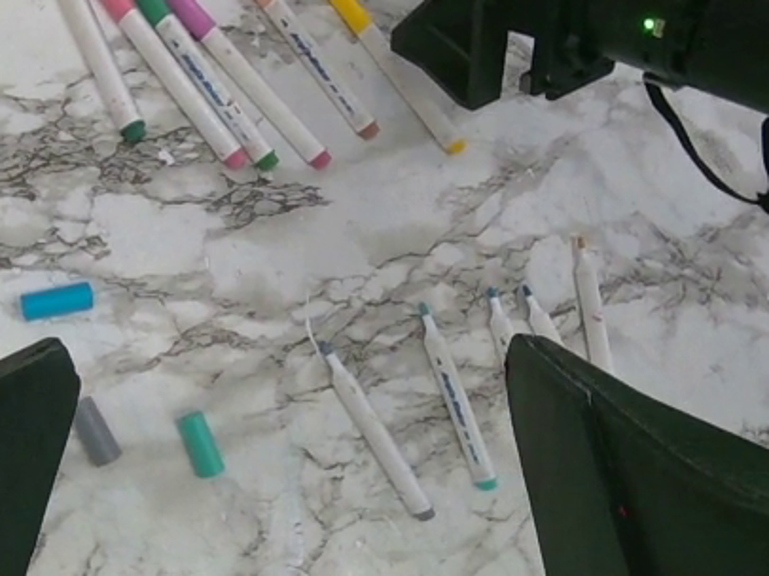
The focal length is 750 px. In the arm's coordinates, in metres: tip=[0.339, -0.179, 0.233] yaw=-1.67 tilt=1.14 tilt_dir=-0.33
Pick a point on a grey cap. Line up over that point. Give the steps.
Grey cap: pixel (93, 431)
Spot straight below the gripper: (96, 392)
Offset right in the picture ≈ -0.001 m
Offset up in the picture ≈ -0.017 m
Picture right, in the arm's axes = (cos(yaw), sin(yaw)) = (cos(-1.67), sin(-1.67)) = (-0.099, -0.995)
Picture up, in the arm's axes = (-sin(yaw), cos(yaw)) = (0.995, -0.099)
Move = offset right · picture right + offset up · picture up = -0.001 · (-0.099, -0.995) + (-0.017) · (0.995, -0.099) = (-0.017, 0.003) m
Goal = tip + move = (0.339, -0.179) + (-0.017, 0.003) = (0.322, -0.176) m
Length of the move = √((-0.017)² + 0.003²) = 0.017 m
Lined up already (within 0.02 m)? 0.017 < 0.02, so yes
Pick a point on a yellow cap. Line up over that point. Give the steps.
Yellow cap: pixel (353, 14)
Spot straight below the gripper: (96, 392)
Offset right in the picture ≈ 0.131 m
Offset up in the picture ≈ 0.216 m
Picture right, in the arm's axes = (cos(yaw), sin(yaw)) = (cos(-1.67), sin(-1.67)) = (-0.099, -0.995)
Picture up, in the arm's axes = (-sin(yaw), cos(yaw)) = (0.995, -0.099)
Move = offset right · picture right + offset up · picture up = 0.131 · (-0.099, -0.995) + 0.216 · (0.995, -0.099) = (0.202, -0.152) m
Goal = tip + move = (0.339, -0.179) + (0.202, -0.152) = (0.541, -0.331) m
Length of the move = √(0.202² + (-0.152)²) = 0.253 m
Lined up already (within 0.02 m)? 0.253 ≥ 0.02, so no
